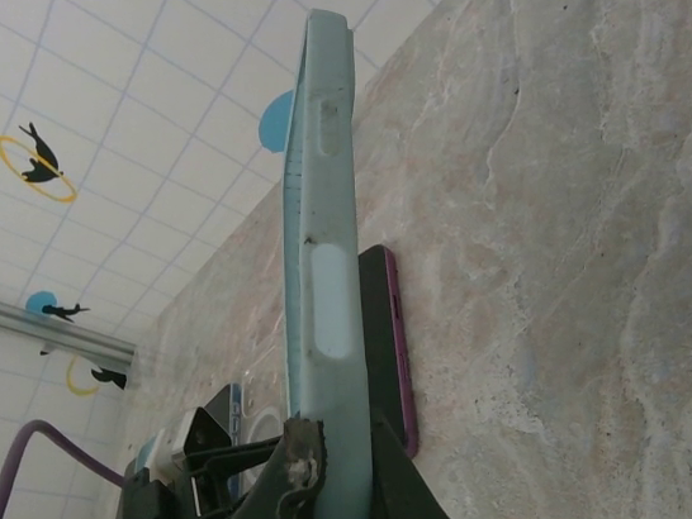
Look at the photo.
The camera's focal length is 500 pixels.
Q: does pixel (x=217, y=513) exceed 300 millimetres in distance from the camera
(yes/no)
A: No.
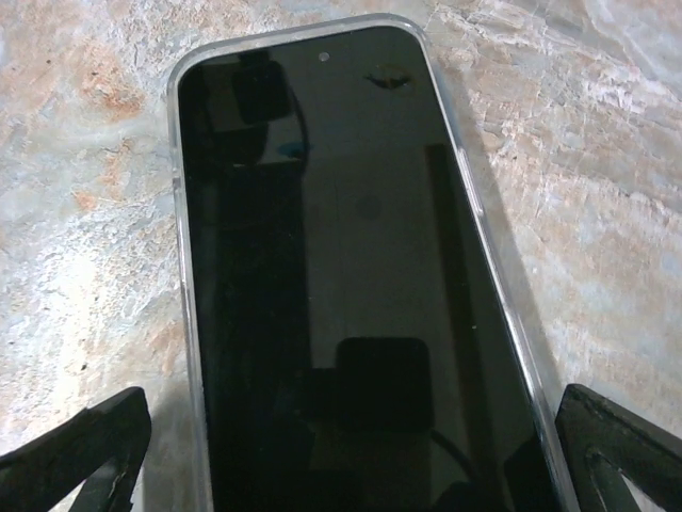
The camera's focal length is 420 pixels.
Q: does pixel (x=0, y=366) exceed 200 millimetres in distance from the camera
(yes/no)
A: No.
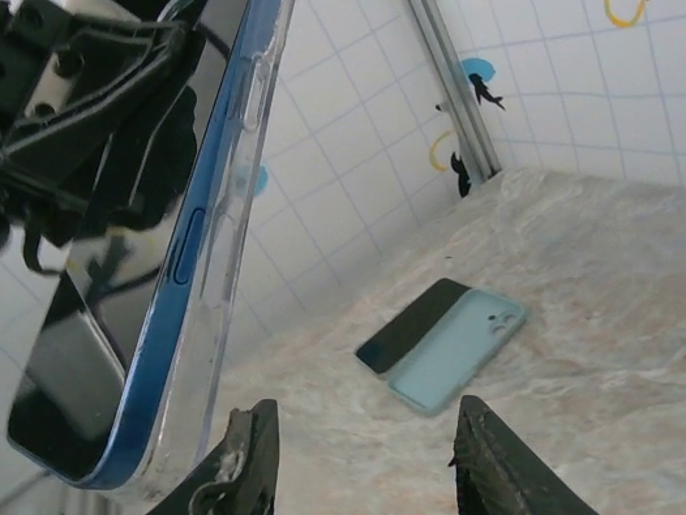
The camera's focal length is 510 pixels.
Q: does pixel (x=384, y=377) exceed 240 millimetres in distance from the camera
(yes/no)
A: Yes.
